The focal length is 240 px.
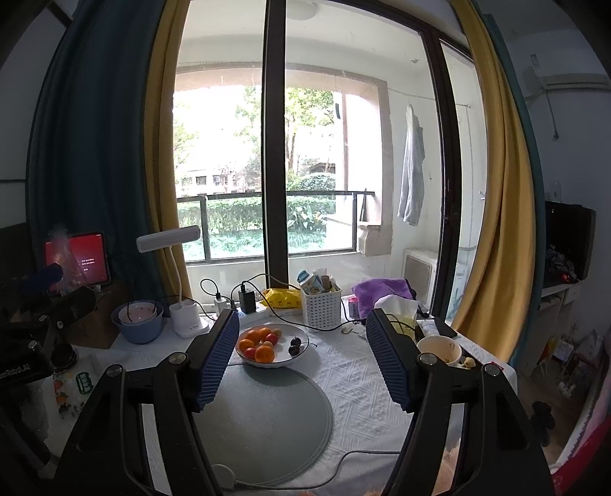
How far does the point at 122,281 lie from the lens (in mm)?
592

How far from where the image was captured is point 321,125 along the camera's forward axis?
175.3 centimetres

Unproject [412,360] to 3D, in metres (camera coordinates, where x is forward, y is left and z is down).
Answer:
(0.077, -0.043, 0.044)

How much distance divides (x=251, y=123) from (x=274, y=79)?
0.747 feet

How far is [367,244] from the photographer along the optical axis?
233.1cm

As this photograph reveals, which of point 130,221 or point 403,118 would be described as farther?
point 403,118

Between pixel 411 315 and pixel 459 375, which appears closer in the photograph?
pixel 459 375

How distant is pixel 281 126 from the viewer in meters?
0.682

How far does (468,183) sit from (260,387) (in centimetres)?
217.3

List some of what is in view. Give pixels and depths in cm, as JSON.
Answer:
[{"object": "mat", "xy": [264, 416], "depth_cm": 33.5}, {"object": "yellow packet", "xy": [282, 298], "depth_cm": 71.1}, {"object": "desk lamp", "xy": [187, 316], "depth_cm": 60.8}, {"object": "white basket", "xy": [320, 303], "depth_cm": 60.2}]

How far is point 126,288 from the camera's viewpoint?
613 millimetres

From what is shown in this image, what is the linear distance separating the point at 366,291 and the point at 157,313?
0.622 meters

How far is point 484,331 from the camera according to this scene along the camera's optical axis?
824 mm

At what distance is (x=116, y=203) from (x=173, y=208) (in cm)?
21.5

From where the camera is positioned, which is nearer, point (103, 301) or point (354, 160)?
point (103, 301)

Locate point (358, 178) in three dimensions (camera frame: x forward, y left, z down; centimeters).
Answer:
(218.2, -54.5, -68.8)

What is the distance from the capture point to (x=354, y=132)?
1.905m

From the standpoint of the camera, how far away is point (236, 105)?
2.538ft
